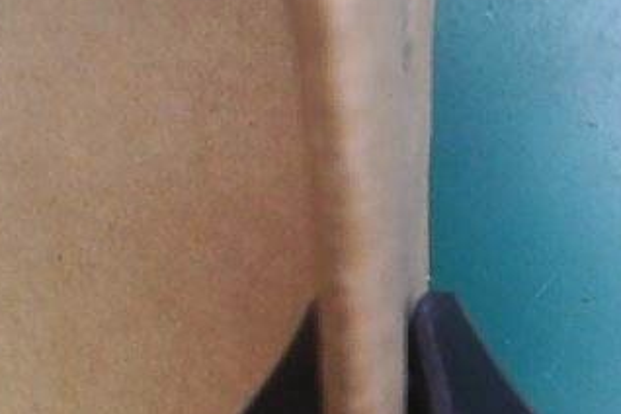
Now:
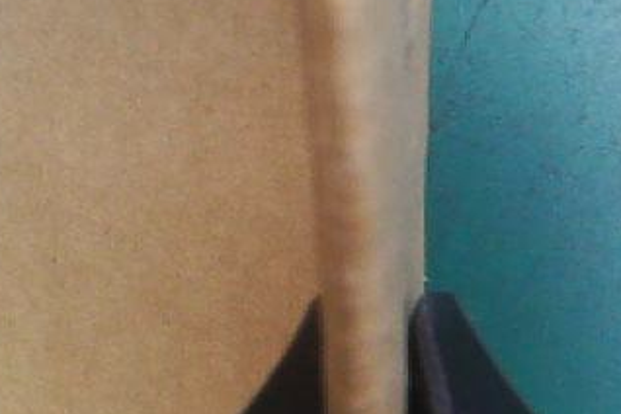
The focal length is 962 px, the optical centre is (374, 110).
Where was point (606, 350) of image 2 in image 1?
[470, 128]
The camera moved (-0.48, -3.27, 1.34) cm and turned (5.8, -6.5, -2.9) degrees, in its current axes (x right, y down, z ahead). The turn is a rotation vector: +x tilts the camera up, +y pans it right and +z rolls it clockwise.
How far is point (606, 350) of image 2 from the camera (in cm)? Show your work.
Match in image 1: (470, 128)
Lens distortion: small
With the camera's turn undone = (470, 128) rotated by (-5.8, 6.5, 2.9) degrees = (580, 235)
Disparity in y = 235 - 350 = -115 px
Pixels from centre = 235 - 110 = 125 px
Depth = (focal length · move down - pixels from centre · move ahead) / disparity = (962 · (-3.27) - 125 · 1.34) / (-115) = (-3145.74 - 167.5) / (-115) = -3313.24 / (-115) = 28.8 cm
